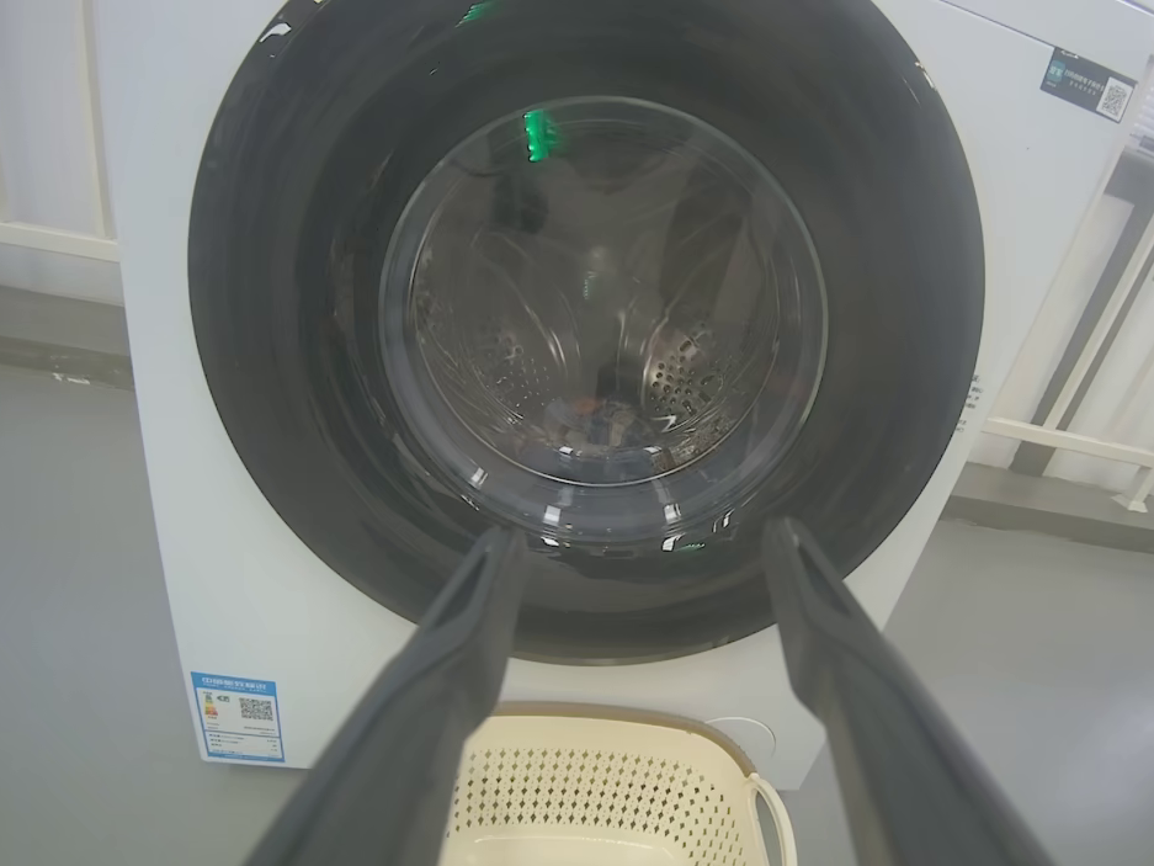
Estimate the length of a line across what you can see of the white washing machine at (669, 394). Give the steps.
Actual size ≈ 60.3 cm
Endpoints: (138, 394), (994, 394)
Apparent size = 994 - 138 = 856 px
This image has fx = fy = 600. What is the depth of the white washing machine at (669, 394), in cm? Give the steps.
Depth = focal length * actual size / apparent size = 600 * 60.3 / 856 = 42.3 cm
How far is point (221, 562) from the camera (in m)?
0.440
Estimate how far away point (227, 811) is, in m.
0.520
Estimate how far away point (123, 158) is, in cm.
31.7
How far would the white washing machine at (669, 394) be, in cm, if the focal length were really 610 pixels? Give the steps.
Depth = focal length * actual size / apparent size = 610 * 60.3 / 856 = 43.0 cm
